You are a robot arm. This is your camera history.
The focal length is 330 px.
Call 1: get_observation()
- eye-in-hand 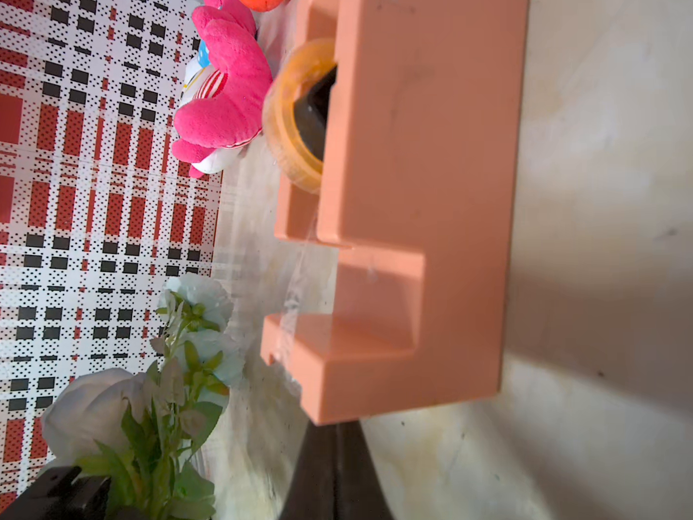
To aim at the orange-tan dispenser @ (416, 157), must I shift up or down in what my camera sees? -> Up.
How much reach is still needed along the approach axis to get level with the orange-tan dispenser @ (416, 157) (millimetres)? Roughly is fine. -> 16 mm.
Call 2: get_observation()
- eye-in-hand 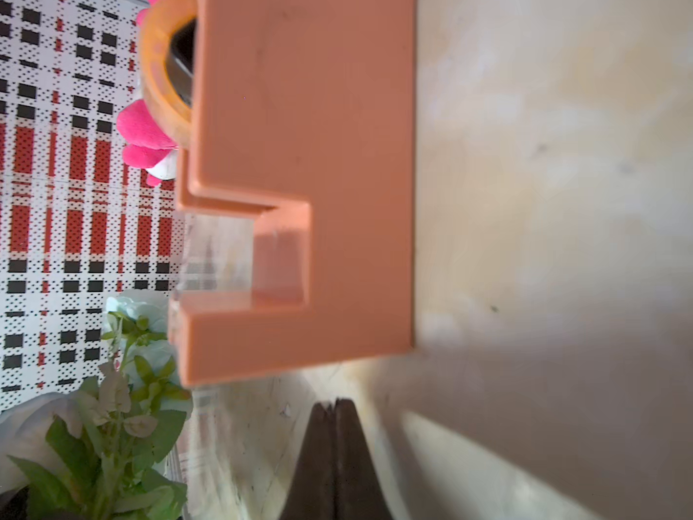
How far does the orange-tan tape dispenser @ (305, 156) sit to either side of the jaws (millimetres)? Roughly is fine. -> 6 mm to the left.
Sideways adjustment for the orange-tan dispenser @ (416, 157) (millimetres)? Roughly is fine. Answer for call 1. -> 20 mm to the right.
